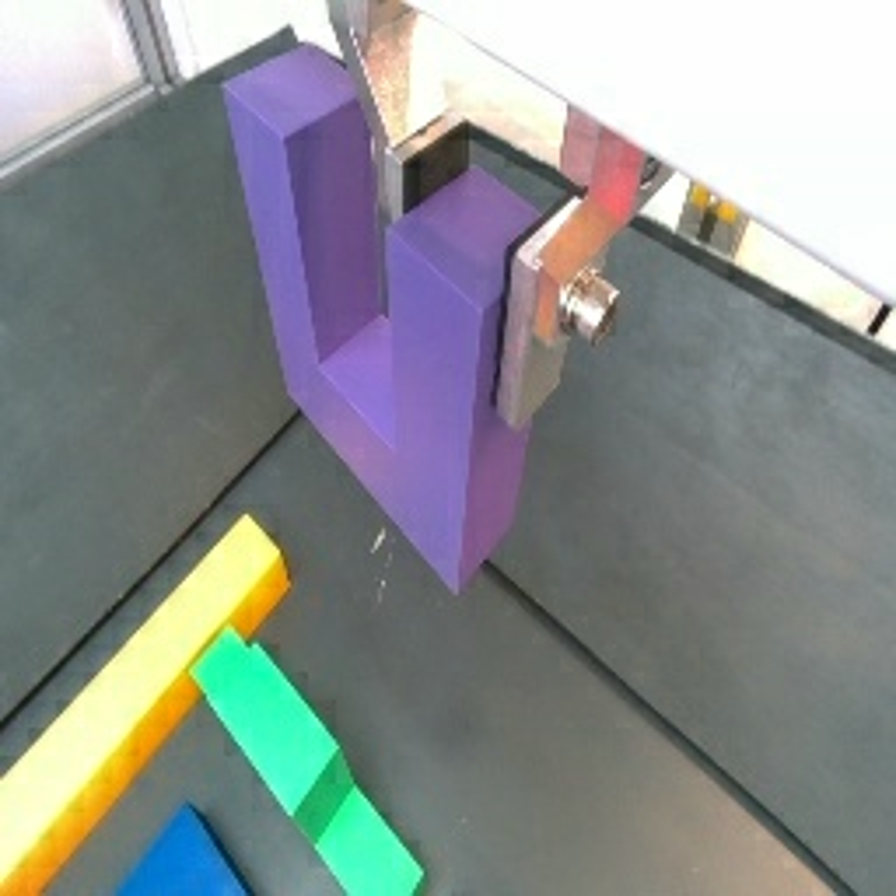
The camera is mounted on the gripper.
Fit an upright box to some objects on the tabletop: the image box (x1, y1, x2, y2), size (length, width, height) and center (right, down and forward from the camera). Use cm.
1. green block: [192, 630, 354, 840], [11.3, 3.0, 10.1], [-10.1, 11.8, 30.5] cm

